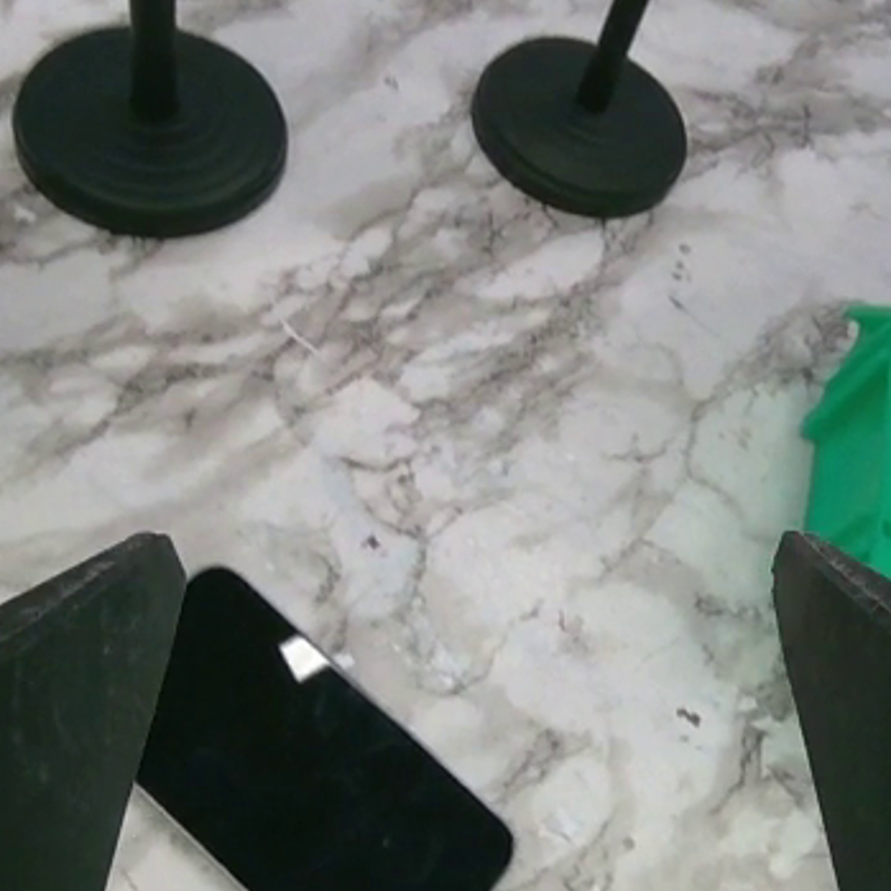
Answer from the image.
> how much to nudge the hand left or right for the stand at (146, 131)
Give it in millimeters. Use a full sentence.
The lateral shift required before the jaws line up with the stand at (146, 131) is 150 mm left.
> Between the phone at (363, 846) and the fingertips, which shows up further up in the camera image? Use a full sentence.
The fingertips are further up in the camera image.
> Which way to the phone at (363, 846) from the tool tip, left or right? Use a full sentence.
To reach the phone at (363, 846), the hand has to go left.
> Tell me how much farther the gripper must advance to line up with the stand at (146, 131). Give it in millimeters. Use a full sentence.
For the fingertips to be even with the stand at (146, 131), the arm must advance 283 mm.
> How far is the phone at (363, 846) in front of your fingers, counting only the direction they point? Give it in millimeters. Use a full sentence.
Only counting the approach direction, the phone at (363, 846) is forward of the fingertip plane by 22 mm.
